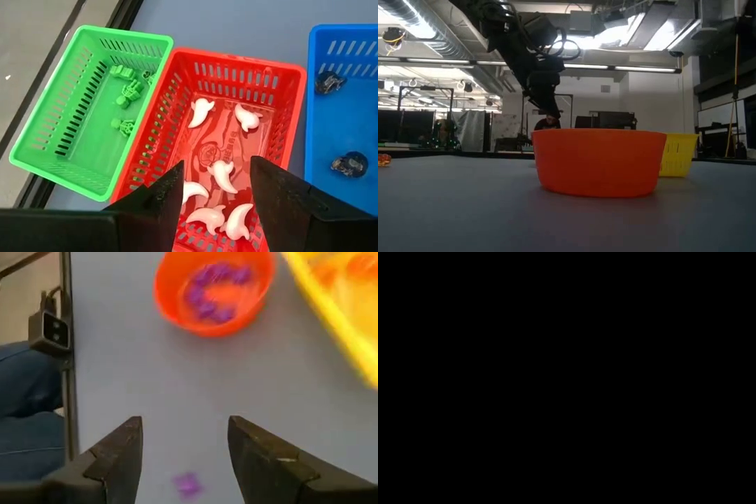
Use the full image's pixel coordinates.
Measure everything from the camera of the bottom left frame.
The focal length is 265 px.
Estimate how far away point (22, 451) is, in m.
0.45
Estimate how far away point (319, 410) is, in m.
0.23
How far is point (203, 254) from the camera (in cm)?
29.5
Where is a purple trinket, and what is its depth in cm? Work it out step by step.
Pixel: (187, 484)
Opposite edges: (183, 475), (193, 496)
Size in pixels = sqrt((193 - 183)^2 + (496 - 475)^2) = 23 px
True size: about 2.2 cm
Depth = focal length * true size / size in pixels = 265 * 2.2 / 23 = 25.3 cm
